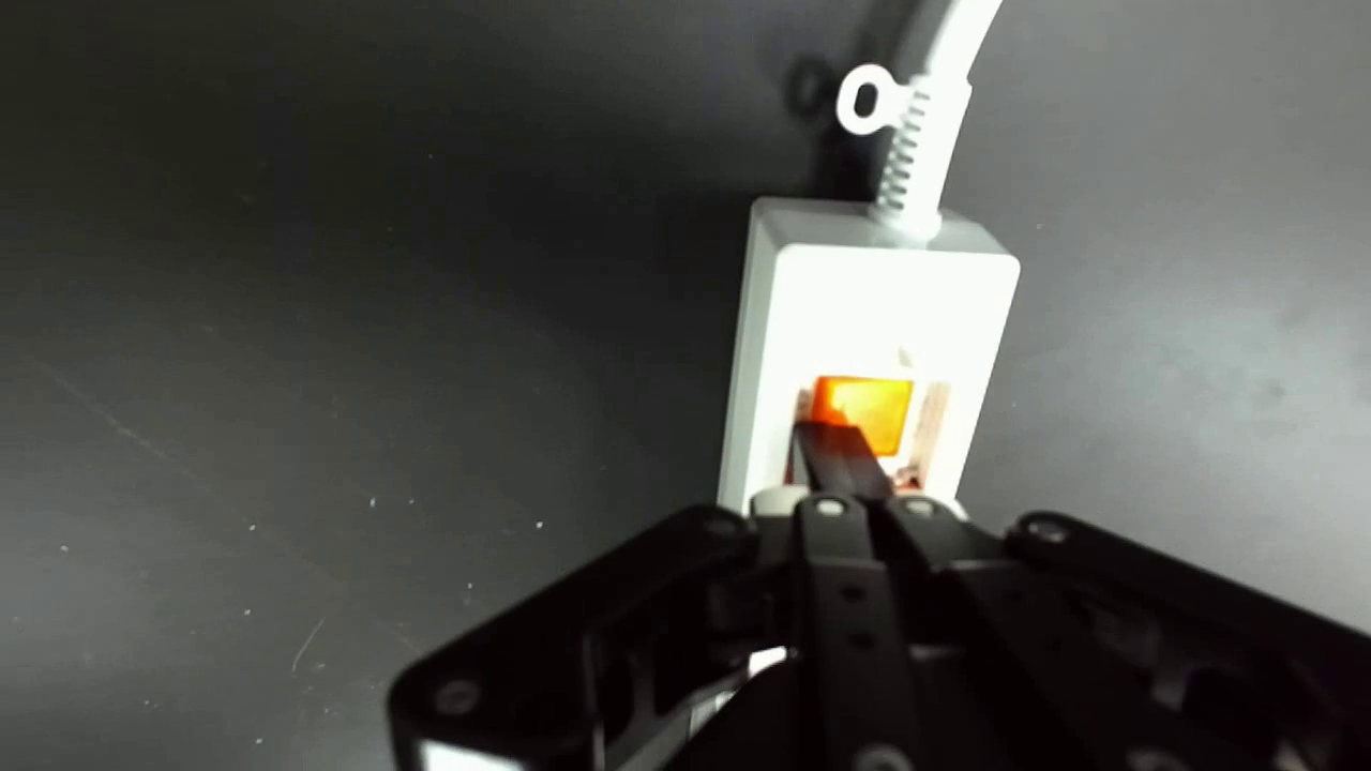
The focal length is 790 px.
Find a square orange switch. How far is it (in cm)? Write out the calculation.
Pixel: (874, 412)
Edge pixels: (808, 399), (907, 421)
Span in the image = √((907 - 808)² + (421 - 399)²) = 101 px
Physical span ≈ 2.2 cm
Depth = focal length · physical span / span in the image = 790 · 2.2 / 101 = 17.2 cm
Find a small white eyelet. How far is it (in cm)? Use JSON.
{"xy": [884, 104], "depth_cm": 16.7}
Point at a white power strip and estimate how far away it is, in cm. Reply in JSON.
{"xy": [889, 312], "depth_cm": 16.1}
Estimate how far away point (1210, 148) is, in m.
0.184
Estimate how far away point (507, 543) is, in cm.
22.8
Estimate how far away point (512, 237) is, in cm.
18.5
